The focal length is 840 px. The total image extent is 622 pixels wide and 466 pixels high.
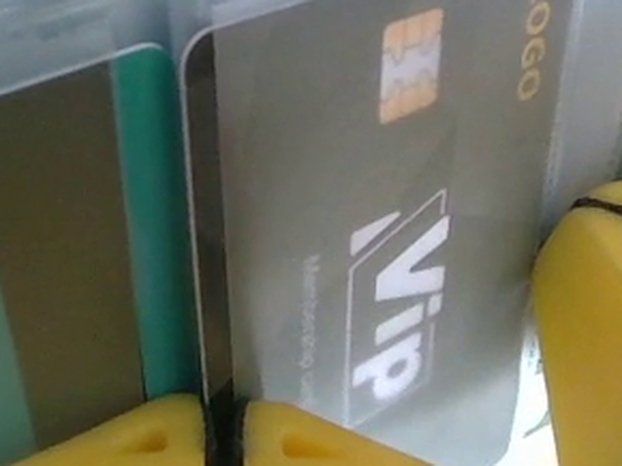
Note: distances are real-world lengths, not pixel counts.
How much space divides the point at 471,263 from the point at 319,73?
42mm

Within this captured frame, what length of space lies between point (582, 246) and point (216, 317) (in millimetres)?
51

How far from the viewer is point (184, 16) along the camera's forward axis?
6.9 centimetres

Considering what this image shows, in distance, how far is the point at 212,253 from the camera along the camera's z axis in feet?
0.263

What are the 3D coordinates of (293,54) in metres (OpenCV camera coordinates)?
(-0.002, -0.016, 0.076)

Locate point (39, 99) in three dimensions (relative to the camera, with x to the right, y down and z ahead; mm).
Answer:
(-22, -11, 65)

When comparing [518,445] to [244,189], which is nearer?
[244,189]

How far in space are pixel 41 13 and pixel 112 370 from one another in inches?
1.43

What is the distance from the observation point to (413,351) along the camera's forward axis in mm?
112

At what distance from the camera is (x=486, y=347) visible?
124mm

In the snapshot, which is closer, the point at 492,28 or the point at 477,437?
the point at 492,28

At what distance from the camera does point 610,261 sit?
0.105 m

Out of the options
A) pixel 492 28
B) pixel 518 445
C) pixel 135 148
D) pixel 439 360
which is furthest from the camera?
pixel 518 445

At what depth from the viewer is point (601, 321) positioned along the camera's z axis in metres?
0.106

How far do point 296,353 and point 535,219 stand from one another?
0.041m

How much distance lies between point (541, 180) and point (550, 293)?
0.051 feet

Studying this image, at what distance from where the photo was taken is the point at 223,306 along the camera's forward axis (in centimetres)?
8.5

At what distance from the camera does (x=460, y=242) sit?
108 millimetres

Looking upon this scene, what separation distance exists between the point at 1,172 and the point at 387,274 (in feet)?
0.163

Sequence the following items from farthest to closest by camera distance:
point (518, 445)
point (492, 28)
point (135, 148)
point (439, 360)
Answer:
point (518, 445) > point (439, 360) > point (492, 28) > point (135, 148)

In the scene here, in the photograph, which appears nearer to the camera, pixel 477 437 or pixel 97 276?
pixel 97 276

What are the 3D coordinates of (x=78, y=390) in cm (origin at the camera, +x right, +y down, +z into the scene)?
(-2.2, 1.5, 8.1)

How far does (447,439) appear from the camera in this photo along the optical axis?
5.13 inches
